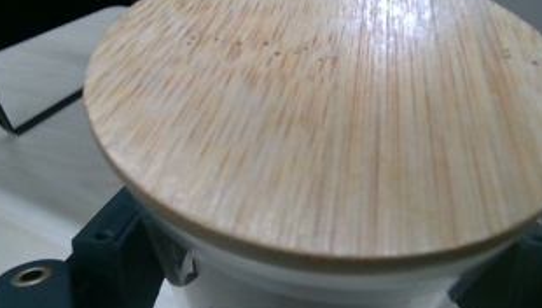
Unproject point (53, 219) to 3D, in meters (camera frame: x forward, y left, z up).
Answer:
(0.322, 0.188, -0.057)

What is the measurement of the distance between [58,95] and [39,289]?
1.591 ft

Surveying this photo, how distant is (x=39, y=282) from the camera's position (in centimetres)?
6.1

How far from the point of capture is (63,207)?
0.332 metres

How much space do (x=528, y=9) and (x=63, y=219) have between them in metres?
1.890

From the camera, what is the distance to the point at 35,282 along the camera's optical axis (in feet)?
0.201

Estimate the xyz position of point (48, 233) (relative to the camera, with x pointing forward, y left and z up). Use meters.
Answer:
(0.309, 0.186, -0.066)

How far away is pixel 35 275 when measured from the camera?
0.065 m

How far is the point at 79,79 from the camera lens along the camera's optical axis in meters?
0.506

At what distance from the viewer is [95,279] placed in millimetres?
69

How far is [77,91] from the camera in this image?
1.554 ft

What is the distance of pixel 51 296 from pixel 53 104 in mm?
469

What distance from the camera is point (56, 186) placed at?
354 mm

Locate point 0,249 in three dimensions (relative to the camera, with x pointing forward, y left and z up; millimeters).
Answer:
(296, 217, -76)

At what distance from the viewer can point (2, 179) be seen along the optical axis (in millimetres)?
358

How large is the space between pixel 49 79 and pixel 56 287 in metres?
0.530
